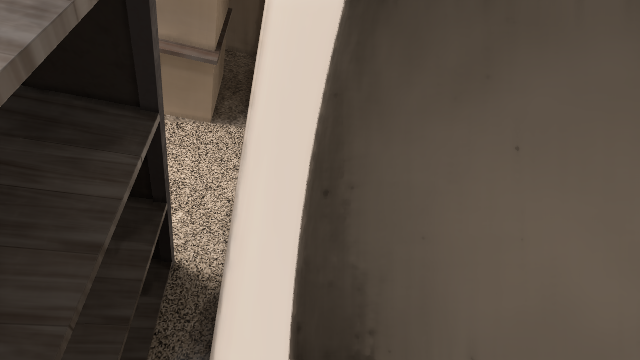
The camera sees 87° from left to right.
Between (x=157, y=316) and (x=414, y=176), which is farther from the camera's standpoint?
(x=157, y=316)

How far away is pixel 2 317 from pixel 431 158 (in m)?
0.75

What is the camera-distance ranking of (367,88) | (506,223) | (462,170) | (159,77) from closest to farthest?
(506,223) < (462,170) < (367,88) < (159,77)

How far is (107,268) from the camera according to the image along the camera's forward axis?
1098 mm

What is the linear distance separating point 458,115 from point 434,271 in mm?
96

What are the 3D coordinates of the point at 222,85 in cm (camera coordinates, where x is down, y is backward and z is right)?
(-78.1, -279.0, -80.6)

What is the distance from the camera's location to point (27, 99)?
883mm

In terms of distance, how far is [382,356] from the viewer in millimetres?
251

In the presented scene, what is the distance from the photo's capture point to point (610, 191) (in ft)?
0.38

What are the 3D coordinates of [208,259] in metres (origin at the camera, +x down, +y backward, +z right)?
(0.427, -1.813, -0.599)

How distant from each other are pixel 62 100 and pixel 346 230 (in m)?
0.95

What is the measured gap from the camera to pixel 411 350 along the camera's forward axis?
0.710 ft

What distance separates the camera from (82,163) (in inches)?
31.84

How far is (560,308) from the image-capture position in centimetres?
12.7

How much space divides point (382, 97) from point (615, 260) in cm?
24.4

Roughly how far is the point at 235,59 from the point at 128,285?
2.47 meters

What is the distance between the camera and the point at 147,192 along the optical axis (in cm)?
127.0

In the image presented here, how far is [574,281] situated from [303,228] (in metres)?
0.48

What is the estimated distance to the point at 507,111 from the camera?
0.17 m

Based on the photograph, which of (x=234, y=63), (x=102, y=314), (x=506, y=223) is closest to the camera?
(x=506, y=223)

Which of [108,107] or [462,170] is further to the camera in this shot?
[108,107]

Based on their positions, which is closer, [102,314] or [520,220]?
[520,220]

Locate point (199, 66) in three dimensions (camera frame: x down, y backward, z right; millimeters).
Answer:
(-715, -2127, -759)
